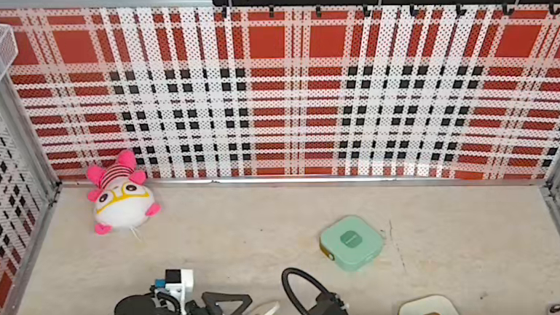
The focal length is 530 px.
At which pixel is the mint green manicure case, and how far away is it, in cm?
(352, 243), 109.1 cm
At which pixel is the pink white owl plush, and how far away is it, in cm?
(121, 199), 110.2 cm
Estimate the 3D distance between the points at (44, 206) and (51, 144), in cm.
16.1
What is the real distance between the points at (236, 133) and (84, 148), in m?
0.345
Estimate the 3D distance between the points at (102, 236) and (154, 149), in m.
0.245
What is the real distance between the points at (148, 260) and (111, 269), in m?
0.080
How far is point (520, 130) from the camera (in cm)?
118.0
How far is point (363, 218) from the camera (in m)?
1.152
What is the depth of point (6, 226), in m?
1.102
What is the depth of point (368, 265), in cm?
108.2
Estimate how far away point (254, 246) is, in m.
1.113
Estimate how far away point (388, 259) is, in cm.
110.1
